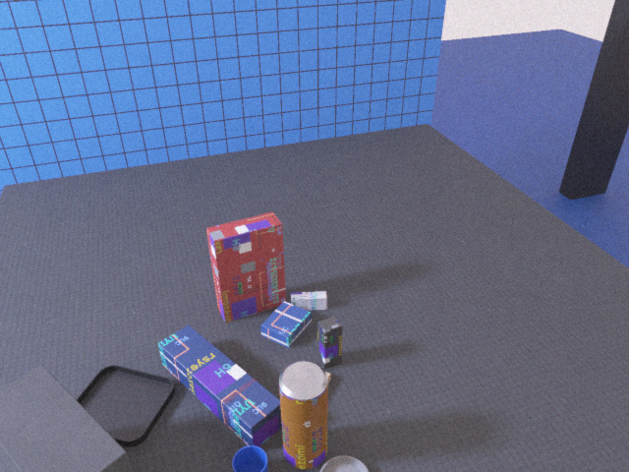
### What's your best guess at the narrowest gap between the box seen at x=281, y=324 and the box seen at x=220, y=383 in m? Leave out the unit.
0.086

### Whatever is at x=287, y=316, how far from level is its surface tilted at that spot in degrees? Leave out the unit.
0

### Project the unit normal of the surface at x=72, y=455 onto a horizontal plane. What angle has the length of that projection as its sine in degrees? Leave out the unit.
0

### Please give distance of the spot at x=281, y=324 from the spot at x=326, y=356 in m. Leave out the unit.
0.095

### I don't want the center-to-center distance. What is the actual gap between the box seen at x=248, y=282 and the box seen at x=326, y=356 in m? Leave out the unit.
0.133

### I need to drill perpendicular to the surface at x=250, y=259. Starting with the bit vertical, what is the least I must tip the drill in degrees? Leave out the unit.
90

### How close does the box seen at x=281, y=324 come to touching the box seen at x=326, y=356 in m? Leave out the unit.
0.049

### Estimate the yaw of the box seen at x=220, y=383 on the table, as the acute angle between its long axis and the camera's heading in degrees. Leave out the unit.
46

